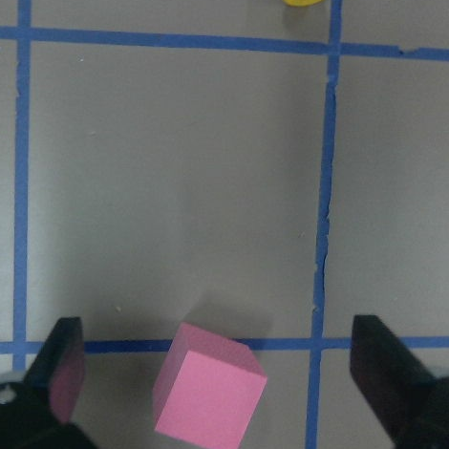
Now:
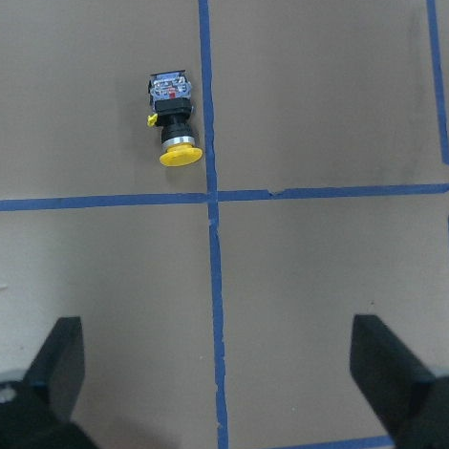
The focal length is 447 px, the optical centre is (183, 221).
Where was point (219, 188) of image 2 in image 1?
[342, 39]
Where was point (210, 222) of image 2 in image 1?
[328, 79]
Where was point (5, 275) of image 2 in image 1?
[94, 120]
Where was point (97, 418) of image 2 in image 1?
[187, 286]
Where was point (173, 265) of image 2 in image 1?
[282, 125]
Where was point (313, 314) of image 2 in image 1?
[431, 196]
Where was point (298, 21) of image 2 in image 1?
out of view
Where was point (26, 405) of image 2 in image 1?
on the gripper
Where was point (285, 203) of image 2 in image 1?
[416, 65]
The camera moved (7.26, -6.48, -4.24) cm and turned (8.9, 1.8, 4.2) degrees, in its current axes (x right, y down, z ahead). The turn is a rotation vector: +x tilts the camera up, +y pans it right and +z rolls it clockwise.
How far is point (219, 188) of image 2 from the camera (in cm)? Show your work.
Match in image 1: (342, 39)
Lens distortion: small
Without the rotation = (342, 39) rotated by (-8.9, -1.8, -4.2) degrees = (308, 107)
Parallax in x = 308 - 219 = 89 px
Pixels from centre = 308 - 183 = 125 px
Depth = (focal length × move right - pixels from centre × move ahead) / parallax = (447 × 7.26 - 125 × (-4.24)) / 89 = (3245.22 - (-530)) / 89 = 3775.22 / 89 = 42.4 cm
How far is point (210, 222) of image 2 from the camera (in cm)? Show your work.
Match in image 1: (328, 79)
Lens distortion: small
Without the rotation = (328, 79) rotated by (-8.9, -1.8, -4.2) degrees = (300, 144)
Parallax in x = 300 - 210 = 90 px
Pixels from centre = 300 - 183 = 117 px
Depth = (focal length × move right - pixels from centre × move ahead) / parallax = (447 × 7.26 - 117 × (-4.24)) / 90 = (3245.22 - (-496.08)) / 90 = 3741.3 / 90 = 41.6 cm
